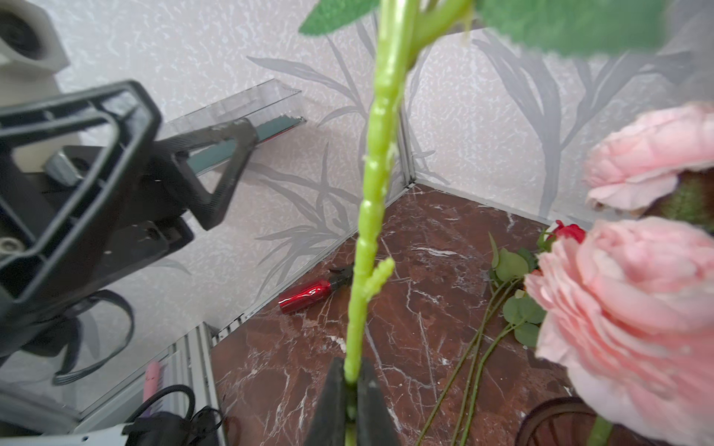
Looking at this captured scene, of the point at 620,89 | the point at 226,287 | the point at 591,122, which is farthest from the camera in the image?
the point at 226,287

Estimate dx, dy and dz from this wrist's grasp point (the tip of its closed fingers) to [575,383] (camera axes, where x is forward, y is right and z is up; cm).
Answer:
(1.1, 9.7, -1.2)

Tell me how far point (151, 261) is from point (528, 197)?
2.257 ft

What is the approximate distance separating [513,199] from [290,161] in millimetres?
553

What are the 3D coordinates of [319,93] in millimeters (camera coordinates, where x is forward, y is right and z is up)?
(614, -69, 300)

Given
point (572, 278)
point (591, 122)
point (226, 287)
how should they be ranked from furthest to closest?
point (226, 287)
point (591, 122)
point (572, 278)

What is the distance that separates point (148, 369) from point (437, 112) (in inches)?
35.21

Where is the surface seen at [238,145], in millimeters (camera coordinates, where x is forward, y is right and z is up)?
(168, -73, 49)

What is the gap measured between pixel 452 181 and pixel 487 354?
47.2cm

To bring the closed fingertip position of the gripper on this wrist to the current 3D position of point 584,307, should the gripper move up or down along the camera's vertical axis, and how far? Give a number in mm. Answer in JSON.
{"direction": "up", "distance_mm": 21}

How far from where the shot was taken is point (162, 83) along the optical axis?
1.485 feet

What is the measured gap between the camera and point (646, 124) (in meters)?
0.133

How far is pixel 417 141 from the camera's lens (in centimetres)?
76.1

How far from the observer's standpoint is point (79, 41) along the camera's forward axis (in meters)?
0.383

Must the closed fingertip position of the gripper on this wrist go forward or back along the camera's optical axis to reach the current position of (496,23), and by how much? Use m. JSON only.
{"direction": "back", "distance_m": 0.039}

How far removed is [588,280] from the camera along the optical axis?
0.311ft

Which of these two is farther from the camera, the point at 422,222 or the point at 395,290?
the point at 422,222

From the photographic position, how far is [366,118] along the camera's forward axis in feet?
2.327

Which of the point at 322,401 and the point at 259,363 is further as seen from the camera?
the point at 259,363

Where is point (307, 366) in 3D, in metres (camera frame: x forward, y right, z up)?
(0.474, -0.075, -0.249)

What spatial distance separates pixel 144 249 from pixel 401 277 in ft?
1.585

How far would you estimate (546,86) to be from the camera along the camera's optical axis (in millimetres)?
445

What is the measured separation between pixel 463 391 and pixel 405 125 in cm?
63.6

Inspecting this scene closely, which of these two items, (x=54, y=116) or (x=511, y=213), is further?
(x=511, y=213)

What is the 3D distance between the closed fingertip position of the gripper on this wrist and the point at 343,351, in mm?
417

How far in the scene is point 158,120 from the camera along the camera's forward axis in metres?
0.090

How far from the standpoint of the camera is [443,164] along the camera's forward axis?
73.0 cm
